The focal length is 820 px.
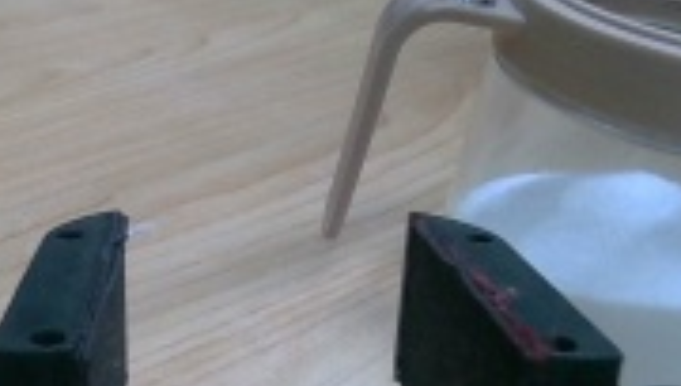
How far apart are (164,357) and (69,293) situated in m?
0.13

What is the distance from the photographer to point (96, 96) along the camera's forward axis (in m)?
0.32

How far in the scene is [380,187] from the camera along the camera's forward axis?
0.967 feet

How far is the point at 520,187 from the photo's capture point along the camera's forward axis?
0.653 feet

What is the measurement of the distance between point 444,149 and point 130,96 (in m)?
0.12

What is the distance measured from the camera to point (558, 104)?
18.4 cm

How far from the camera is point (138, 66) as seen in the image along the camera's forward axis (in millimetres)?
349

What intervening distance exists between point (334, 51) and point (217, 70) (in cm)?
6.6

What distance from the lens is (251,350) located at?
0.21m

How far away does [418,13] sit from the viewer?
19.0 cm

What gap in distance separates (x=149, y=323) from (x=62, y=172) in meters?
0.08

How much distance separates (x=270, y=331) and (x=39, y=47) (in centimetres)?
20.2

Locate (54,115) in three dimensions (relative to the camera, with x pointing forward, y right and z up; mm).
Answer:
(300, -108, 30)

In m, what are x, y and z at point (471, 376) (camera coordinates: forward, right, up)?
(0.086, 0.013, -0.019)

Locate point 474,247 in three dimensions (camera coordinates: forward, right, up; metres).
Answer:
(0.095, 0.014, -0.006)

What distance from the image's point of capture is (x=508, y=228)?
0.670 ft

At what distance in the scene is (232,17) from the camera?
0.42m

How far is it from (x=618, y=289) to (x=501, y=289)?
0.389 feet
